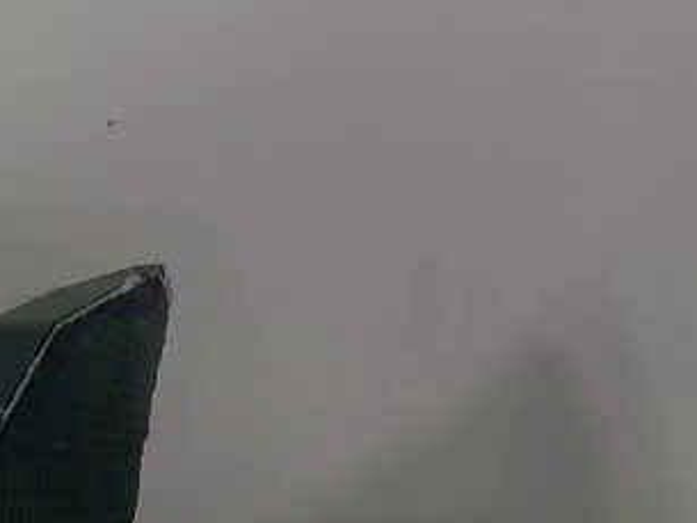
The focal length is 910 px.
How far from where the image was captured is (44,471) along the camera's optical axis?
0.234 ft

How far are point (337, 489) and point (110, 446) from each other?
4.0 cm

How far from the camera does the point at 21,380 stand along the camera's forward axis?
0.230 ft

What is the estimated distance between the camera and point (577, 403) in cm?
12.4

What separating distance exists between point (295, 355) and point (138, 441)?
0.039 m

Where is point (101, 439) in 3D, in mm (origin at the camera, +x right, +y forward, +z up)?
(-22, 83, -16)

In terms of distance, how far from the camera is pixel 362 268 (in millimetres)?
136

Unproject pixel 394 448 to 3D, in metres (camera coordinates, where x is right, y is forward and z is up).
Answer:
(0.006, 0.121, -0.025)

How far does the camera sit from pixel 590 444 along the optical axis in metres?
0.120

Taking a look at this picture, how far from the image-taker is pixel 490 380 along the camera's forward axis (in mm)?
126

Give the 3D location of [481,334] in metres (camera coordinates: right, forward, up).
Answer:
(0.019, 0.130, -0.010)

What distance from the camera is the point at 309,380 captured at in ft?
0.412

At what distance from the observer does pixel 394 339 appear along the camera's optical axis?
0.130 metres

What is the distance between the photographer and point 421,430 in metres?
0.122

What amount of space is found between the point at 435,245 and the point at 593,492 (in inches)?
1.69
